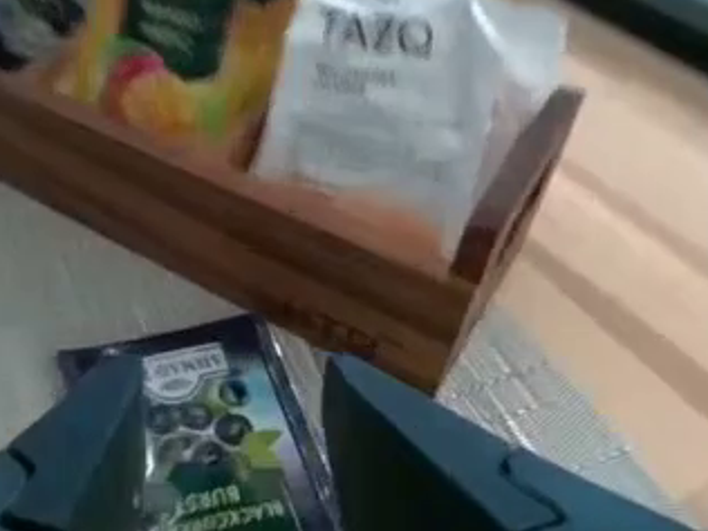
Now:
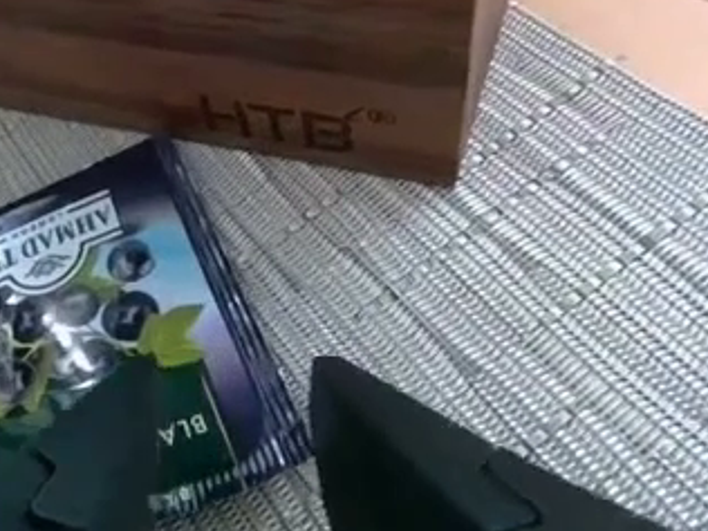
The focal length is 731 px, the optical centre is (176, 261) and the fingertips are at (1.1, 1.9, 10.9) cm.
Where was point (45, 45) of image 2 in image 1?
[202, 235]
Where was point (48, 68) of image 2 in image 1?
[196, 248]
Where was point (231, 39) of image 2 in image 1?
[316, 269]
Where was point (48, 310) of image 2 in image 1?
[175, 415]
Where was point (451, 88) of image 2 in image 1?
[443, 343]
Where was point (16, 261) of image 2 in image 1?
[152, 377]
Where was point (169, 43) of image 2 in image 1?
[276, 257]
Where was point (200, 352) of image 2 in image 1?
[280, 462]
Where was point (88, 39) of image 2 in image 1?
[233, 241]
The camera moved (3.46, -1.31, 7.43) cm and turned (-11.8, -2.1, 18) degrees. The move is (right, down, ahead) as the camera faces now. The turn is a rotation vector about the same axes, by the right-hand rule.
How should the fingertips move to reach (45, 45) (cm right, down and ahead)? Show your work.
In image 1: (202, 235)
Lens distortion: small
With the camera's turn undone = (202, 235) rotated by (11.8, 2.1, -18) degrees = (196, 72)
Parallax in x = 196 − 45 = 151 px
Pixels from centre = 196 − 176 = 20 px
Depth = (focal length × move right − pixels from centre × move ahead) ÷ parallax = (731 × 3.46 − 20 × 7.43) ÷ 151 = (2529.26 − 148.6) ÷ 151 = 2380.66 ÷ 151 = 15.8 cm
Right of the camera = (x − centre x) × depth ÷ focal length = (45 − 176) × 15.8 ÷ 731 = -2.8 cm
Down from the camera = (y − centre y) × depth ÷ focal length = (45 − 261) × 15.8 ÷ 731 = -4.7 cm
From the fingertips = (right, down, depth) − fingertips = (-2.8, -4.7, 15.8) − (1.1, 1.9, 10.9) = (-3.9, -6.6, 4.9) cm
Between the fingers? no
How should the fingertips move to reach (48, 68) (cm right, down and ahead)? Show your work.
In image 1: (196, 248)
Lens distortion: small
With the camera's turn undone = (196, 248) rotated by (11.8, 2.1, -18) degrees = (194, 87)
Parallax in x = 194 − 48 = 146 px
Pixels from centre = 194 − 176 = 18 px
Depth = (focal length × move right − pixels from centre × move ahead) ÷ parallax = (731 × 3.46 − 18 × 7.43) ÷ 146 = (2529.26 − 133.74) ÷ 146 = 2395.52 ÷ 146 = 16.4 cm
Right of the camera = (x − centre x) × depth ÷ focal length = (48 − 176) × 16.4 ÷ 731 = -2.9 cm
Down from the camera = (y − centre y) × depth ÷ focal length = (68 − 261) × 16.4 ÷ 731 = -4.3 cm
From the fingertips = (right, down, depth) − fingertips = (-2.9, -4.3, 16.4) − (1.1, 1.9, 10.9) = (-4.0, -6.2, 5.5) cm
Between the fingers? no
